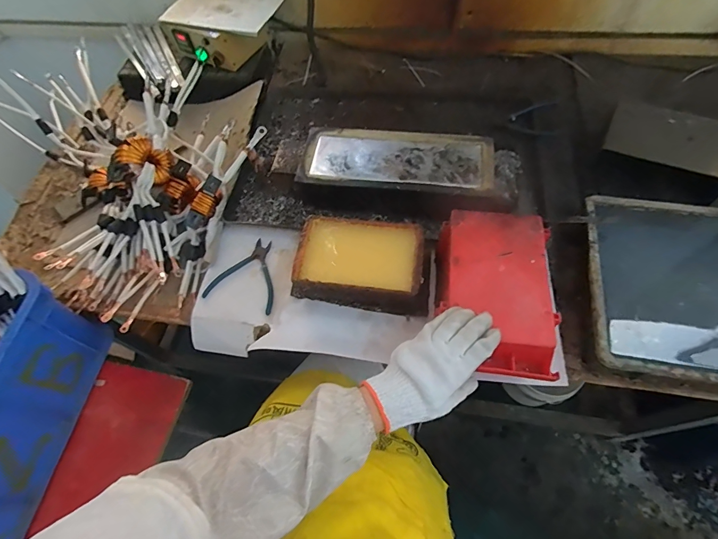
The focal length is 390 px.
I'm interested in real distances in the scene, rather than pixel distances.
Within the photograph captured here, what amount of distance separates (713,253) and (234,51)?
1.02 meters

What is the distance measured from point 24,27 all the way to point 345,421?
4.955ft

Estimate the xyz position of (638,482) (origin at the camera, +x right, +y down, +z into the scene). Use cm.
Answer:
(85.7, 65.2, 118.7)

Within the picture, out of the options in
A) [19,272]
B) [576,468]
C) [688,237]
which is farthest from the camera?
[576,468]

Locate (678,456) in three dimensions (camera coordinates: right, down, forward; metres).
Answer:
(0.986, 0.576, 1.195)

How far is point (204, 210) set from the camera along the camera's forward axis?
726 mm

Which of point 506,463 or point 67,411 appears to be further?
point 506,463

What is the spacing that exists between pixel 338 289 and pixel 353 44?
748 mm

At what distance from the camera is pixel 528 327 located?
495 mm

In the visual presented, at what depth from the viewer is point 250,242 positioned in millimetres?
724

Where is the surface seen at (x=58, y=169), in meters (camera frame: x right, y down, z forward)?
(-0.675, -0.226, 0.871)

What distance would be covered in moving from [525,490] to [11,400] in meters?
1.29

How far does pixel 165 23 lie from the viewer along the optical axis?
34.97 inches

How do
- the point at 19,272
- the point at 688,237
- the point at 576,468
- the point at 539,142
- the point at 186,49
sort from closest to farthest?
the point at 19,272
the point at 688,237
the point at 539,142
the point at 186,49
the point at 576,468

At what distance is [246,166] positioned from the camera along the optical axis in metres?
0.81

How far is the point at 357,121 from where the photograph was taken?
2.889ft

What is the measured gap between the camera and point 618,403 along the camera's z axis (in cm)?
116.8

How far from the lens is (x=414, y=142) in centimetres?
71.5

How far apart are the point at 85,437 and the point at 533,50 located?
4.175 feet

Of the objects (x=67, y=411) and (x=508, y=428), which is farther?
(x=508, y=428)

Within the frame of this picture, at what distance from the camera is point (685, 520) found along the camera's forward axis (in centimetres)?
113.6

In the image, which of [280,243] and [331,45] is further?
[331,45]

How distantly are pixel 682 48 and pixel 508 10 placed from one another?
0.42 metres
